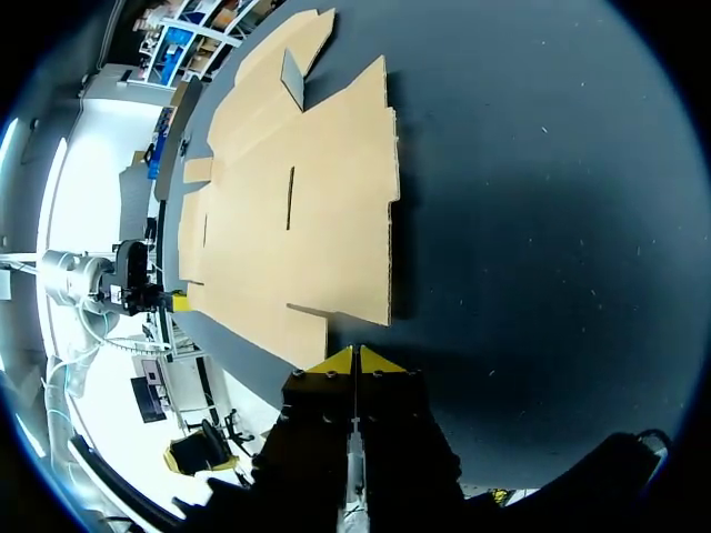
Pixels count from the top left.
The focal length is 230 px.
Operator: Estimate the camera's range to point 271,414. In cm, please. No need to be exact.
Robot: Its depth is about 156 cm.
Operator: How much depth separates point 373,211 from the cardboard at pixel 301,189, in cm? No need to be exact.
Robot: The cardboard at pixel 301,189 is 4 cm farther back.
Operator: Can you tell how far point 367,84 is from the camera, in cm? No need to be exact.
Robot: Point 367,84 sits about 10 cm away.
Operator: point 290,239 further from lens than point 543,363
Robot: yes
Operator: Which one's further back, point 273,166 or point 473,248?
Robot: Point 273,166 is further away.
